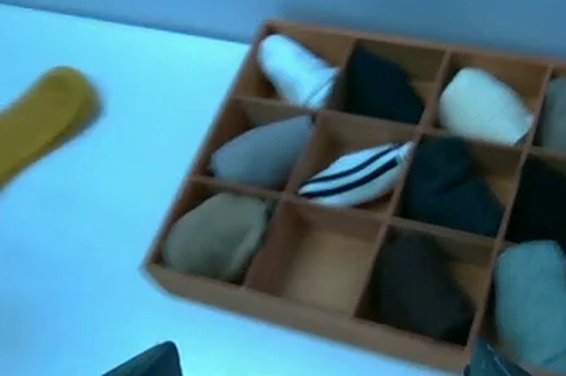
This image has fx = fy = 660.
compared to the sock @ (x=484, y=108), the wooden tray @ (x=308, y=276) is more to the left in this shot.
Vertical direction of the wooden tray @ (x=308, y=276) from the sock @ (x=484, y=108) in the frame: down
